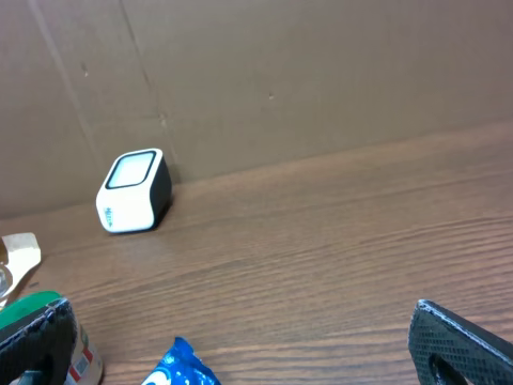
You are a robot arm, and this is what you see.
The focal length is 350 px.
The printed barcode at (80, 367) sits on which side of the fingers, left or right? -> It's left for the printed barcode at (80, 367).
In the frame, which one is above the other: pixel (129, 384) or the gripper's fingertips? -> In the frame, the gripper's fingertips are above pixel (129, 384).
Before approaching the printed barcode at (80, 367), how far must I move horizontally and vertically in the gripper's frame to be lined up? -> Move the gripper 5.1 in left and 6.9 in down.
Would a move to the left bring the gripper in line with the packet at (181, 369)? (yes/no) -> yes
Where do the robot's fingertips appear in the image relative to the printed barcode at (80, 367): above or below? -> The robot's fingertips appear above the printed barcode at (80, 367) in the image.
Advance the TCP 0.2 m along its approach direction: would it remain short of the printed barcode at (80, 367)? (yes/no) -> no
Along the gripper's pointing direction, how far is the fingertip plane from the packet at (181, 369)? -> 4.1 in forward.
